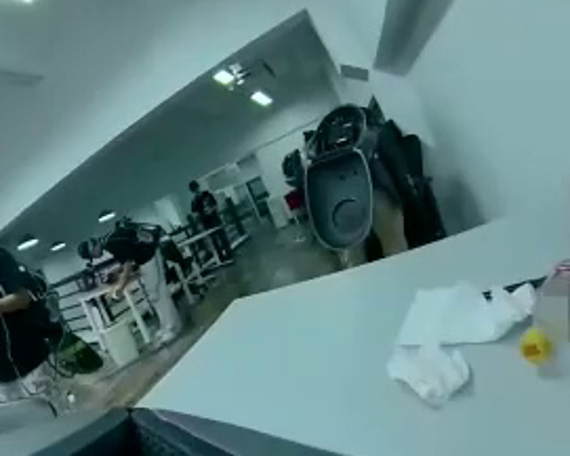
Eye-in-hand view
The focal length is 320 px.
From the lens, the surface at <234, 368> is about 509 millimeters away.
Along the camera's viewing axis, the surface at <352, 293> is 678 millimeters out.
The surface at <9, 43> is at a depth of 1883 millimeters.
The estimated depth of the surface at <413, 339> from the camera is 427 millimeters.
The distance between the lens and the surface at <297, 410> is 370 millimeters.
The camera sees the surface at <213, 259> at a depth of 4697 millimeters.
The surface at <7, 3> is at a depth of 1545 millimeters.
The segment joining the surface at <297, 410> and the surface at <9, 43> has a length of 3363 millimeters.
